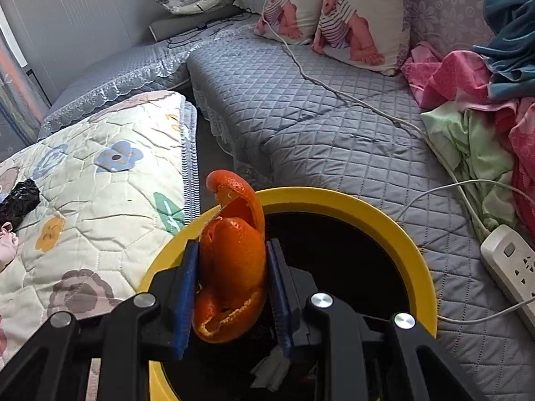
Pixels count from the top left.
If a line-scan sensor read this frame column by column starting from the left edge, which would it capture first, the pink wad or the orange peel?
Answer:
The pink wad
From the camera's viewpoint, would 'go left of the pink wad' be a good hint for finding the orange peel?
Answer:
No
If the pink wad and the orange peel swapped places, would the pink wad end up closer to the camera than it is now?
Answer:
Yes
Compared with the pink wad, does the orange peel need the focus ring turned more toward infinity?
Answer:
No
